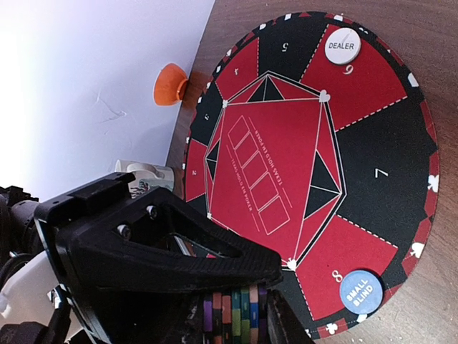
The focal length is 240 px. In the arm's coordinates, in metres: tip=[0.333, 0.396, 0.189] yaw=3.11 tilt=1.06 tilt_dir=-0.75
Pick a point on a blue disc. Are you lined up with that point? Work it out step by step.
Blue disc: at (361, 292)
Spot straight below the gripper: (382, 247)
Gap right in the picture ~ -0.020 m
Gap up in the picture ~ -0.045 m
Picture right, in the arm's axes = (cos(yaw), sin(yaw)) = (cos(3.11), sin(3.11)) = (-1.000, 0.032)
Picture up, in the arm's axes = (-sin(yaw), cos(yaw)) = (-0.032, -1.000)
Move = gap right * picture right + gap up * picture up = -0.020 * (-1.000, 0.032) + (-0.045) * (-0.032, -1.000) = (0.021, 0.044) m
Goal = tip + move = (0.333, 0.396) + (0.021, 0.044) = (0.354, 0.440) m
Distance to move = sqrt(0.021**2 + 0.044**2) = 0.049 m
Lined up (within 0.02 m)? 0.049 >= 0.02, so no
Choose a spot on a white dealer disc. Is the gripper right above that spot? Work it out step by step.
White dealer disc: at (342, 48)
Spot straight below the gripper: (382, 247)
Gap right in the picture ~ -0.006 m
Gap up in the picture ~ 0.216 m
Picture right, in the arm's axes = (cos(yaw), sin(yaw)) = (cos(3.11), sin(3.11)) = (-1.000, 0.032)
Picture up, in the arm's axes = (-sin(yaw), cos(yaw)) = (-0.032, -1.000)
Move = gap right * picture right + gap up * picture up = -0.006 * (-1.000, 0.032) + 0.216 * (-0.032, -1.000) = (-0.001, -0.216) m
Goal = tip + move = (0.333, 0.396) + (-0.001, -0.216) = (0.332, 0.180) m
Distance to move = sqrt((-0.001)**2 + (-0.216)**2) = 0.216 m
Lined up (within 0.02 m)? 0.216 >= 0.02, so no
